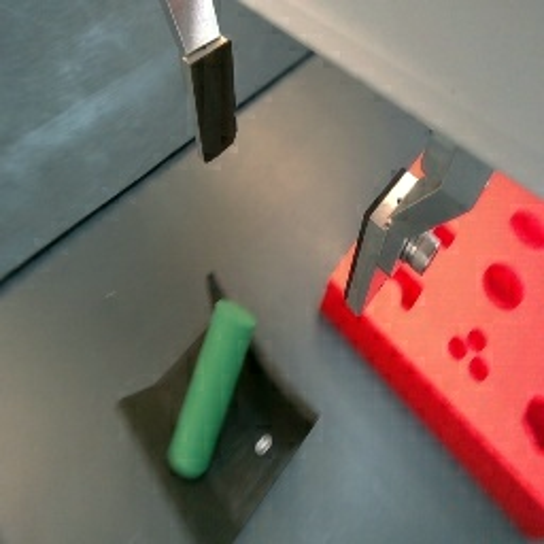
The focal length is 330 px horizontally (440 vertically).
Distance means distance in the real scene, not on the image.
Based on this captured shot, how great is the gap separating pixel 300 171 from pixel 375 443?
247mm

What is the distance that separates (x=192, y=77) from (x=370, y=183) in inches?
12.33

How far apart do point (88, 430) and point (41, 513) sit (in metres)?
0.054

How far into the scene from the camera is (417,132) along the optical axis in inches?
17.81

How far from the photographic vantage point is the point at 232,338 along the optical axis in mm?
240

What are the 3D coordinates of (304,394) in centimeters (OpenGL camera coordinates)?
(3.7, -8.7, -31.2)

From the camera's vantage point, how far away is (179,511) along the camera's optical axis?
0.238 meters

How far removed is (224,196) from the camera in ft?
1.291

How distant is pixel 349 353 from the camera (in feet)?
1.080

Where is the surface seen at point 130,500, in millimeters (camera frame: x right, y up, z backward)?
(-112, -142, -271)

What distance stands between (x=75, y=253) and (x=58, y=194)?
5.0cm

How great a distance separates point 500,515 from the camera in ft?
0.923

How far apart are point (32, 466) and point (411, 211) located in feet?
1.081

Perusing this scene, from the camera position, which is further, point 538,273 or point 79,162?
point 79,162

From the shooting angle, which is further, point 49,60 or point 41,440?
point 49,60

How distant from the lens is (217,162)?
16.26 inches

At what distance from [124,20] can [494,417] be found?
0.467 meters

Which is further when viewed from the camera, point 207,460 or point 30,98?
point 30,98

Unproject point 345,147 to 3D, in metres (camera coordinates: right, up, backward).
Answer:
(0.104, 0.122, -0.435)

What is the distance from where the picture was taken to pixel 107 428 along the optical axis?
291mm

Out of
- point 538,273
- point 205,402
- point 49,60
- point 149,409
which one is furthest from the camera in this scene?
point 49,60

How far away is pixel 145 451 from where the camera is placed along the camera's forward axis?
0.252 m

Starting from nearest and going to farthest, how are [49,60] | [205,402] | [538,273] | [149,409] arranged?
[205,402], [149,409], [538,273], [49,60]
